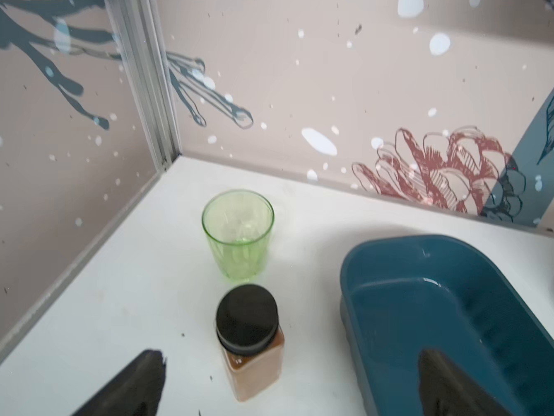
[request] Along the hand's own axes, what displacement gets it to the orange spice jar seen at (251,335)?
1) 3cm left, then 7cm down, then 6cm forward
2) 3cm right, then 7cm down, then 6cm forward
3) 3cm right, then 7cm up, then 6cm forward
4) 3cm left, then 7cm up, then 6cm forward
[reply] 1
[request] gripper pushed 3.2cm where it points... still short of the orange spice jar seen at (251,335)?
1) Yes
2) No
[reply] 1
